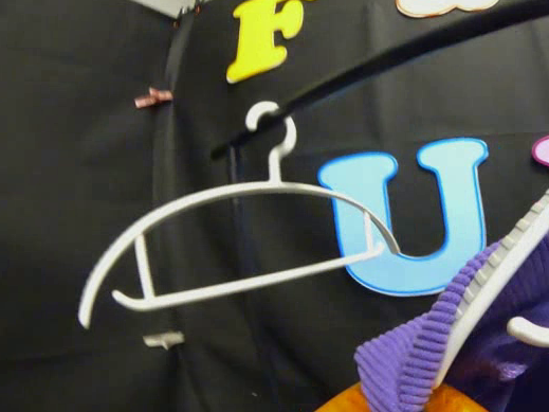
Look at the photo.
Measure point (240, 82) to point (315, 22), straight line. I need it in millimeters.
249 mm.
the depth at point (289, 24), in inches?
30.1 in.
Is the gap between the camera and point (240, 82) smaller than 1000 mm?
Yes.
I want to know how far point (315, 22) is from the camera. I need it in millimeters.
721 mm.
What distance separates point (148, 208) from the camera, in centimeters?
90.6 cm.
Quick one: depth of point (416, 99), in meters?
0.578 m.
